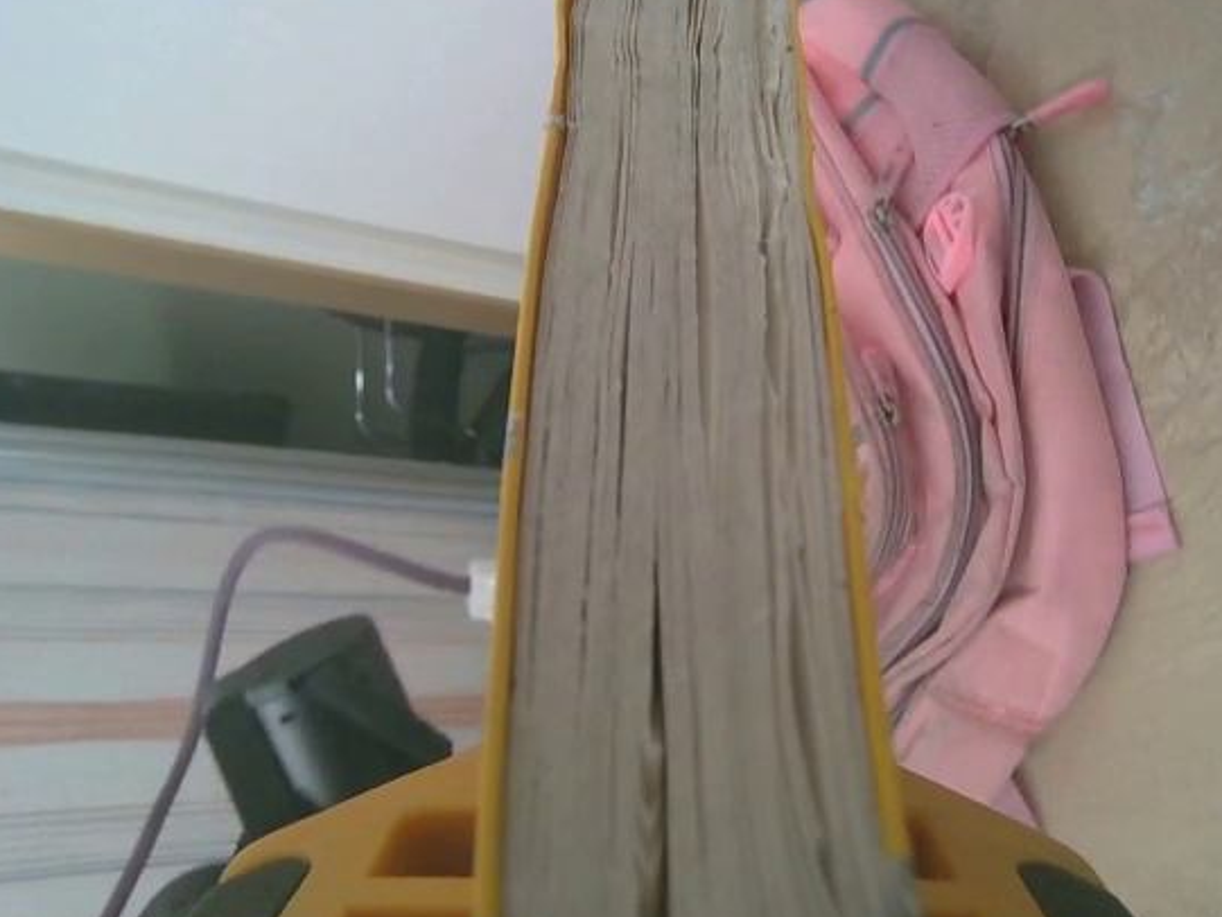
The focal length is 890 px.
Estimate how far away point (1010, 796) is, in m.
0.358
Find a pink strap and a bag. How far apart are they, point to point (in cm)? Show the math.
Pink strap: pixel (1146, 502), depth ≈ 32.3 cm
Bag: pixel (990, 475), depth ≈ 34.4 cm
Difference in the image plane ≈ 5.1 cm
Depth difference = 34.4 − 32.3 = 2.1 cm
Straight-line distance = √(difference in the image plane² + depth difference²) = √(5.1² + 2.1²) = 5.5 cm
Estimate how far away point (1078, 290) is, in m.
0.360
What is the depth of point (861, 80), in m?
0.441
